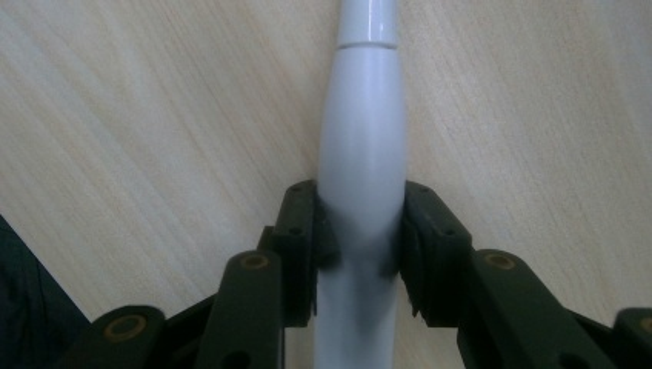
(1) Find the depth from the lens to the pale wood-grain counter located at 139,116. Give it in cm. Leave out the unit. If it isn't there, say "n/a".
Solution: 10.7
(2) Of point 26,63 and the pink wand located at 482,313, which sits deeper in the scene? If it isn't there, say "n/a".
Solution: n/a
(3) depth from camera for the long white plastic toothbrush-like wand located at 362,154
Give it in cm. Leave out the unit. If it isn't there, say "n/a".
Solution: 8.2
